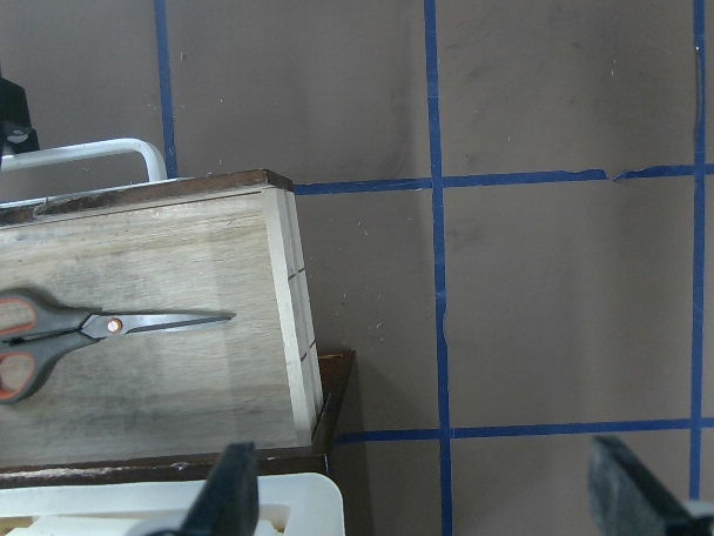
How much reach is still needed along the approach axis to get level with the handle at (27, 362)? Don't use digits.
twenty-one centimetres

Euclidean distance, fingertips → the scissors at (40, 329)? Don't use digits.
thirty-two centimetres

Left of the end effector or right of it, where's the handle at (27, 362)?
left

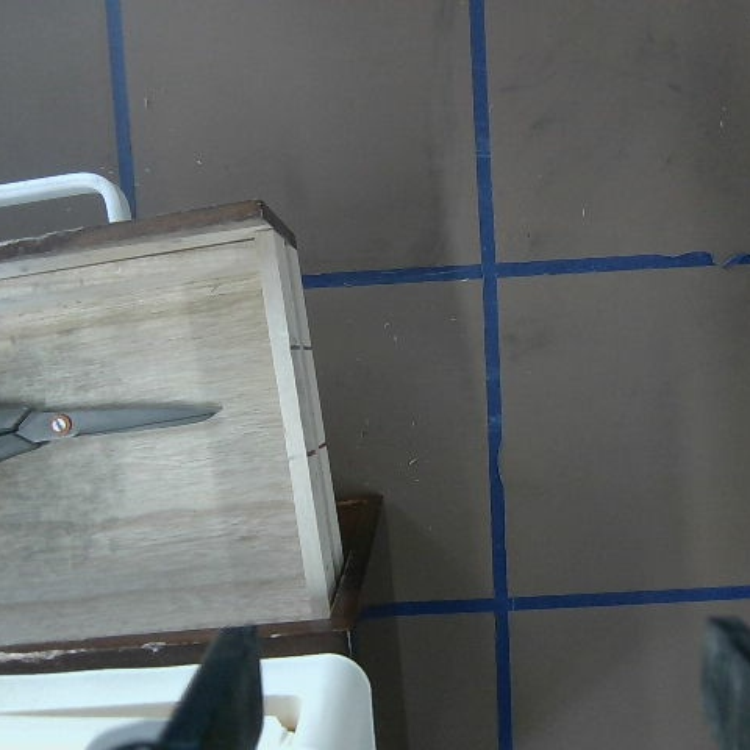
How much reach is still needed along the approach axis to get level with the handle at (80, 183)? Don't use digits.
twenty centimetres

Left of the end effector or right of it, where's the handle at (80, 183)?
left

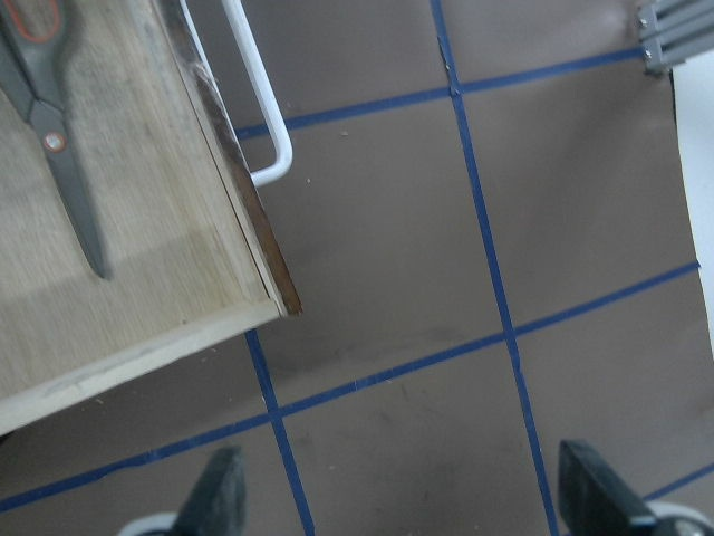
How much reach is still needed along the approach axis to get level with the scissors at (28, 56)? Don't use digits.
thirteen centimetres

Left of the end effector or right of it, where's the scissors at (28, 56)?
left

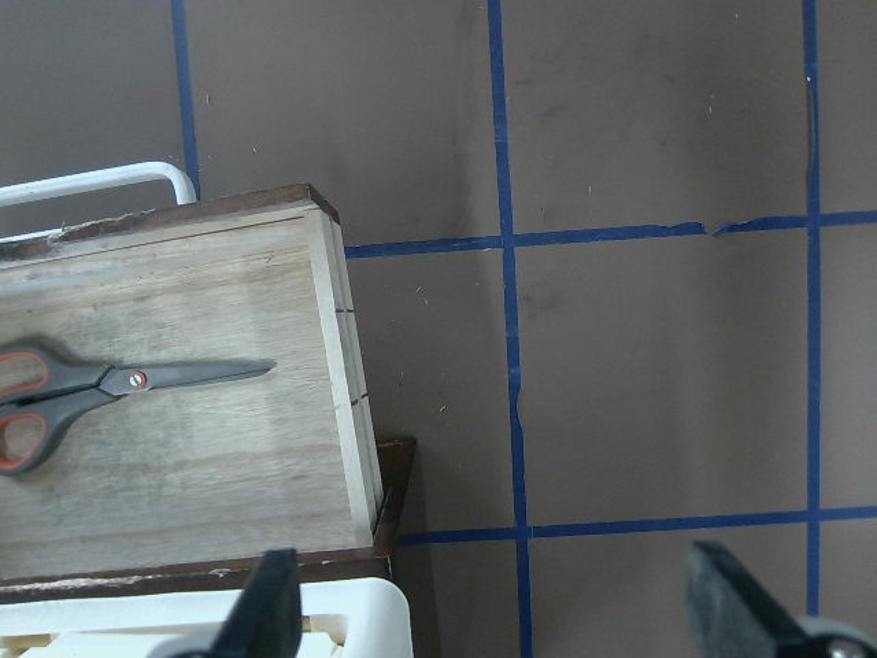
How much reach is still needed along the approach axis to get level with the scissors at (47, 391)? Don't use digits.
twenty-two centimetres

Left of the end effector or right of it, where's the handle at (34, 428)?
left

